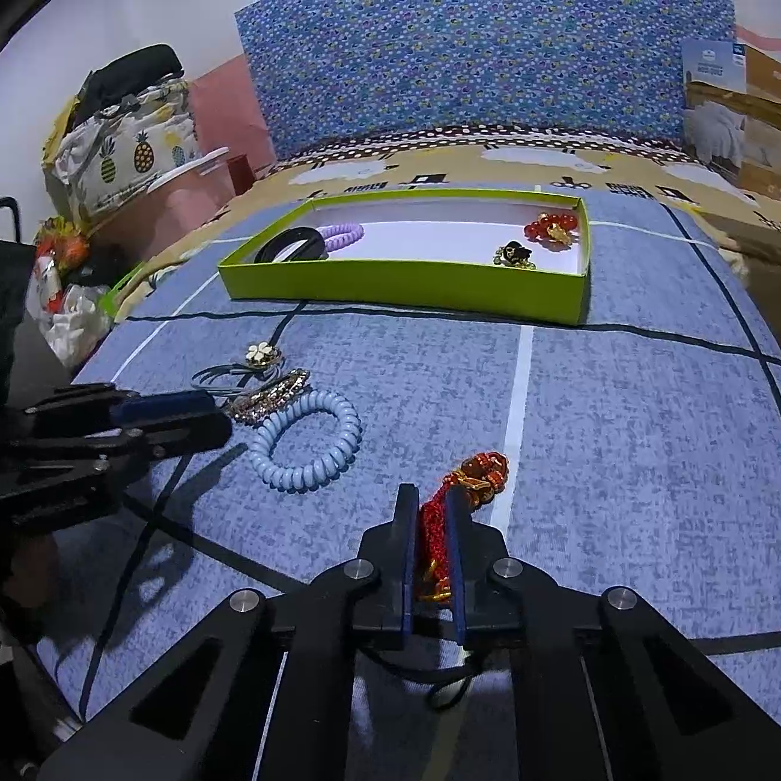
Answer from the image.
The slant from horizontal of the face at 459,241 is 0 degrees.
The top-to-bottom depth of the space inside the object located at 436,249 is 30 mm.
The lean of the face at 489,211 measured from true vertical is 18 degrees.
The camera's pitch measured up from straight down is 45 degrees.
